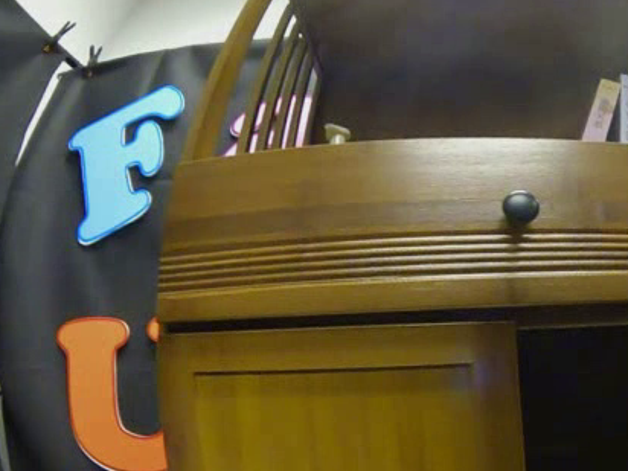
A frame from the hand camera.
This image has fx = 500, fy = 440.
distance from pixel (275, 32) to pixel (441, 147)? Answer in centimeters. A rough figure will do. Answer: Looks like 41 cm.
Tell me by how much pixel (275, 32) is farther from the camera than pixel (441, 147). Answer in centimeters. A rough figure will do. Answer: 28 cm, approximately.
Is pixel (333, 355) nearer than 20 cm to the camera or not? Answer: no
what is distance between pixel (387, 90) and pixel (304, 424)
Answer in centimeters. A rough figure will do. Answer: Somewhere around 68 cm.
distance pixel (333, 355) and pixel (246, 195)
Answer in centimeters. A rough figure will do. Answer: Estimated: 15 cm.
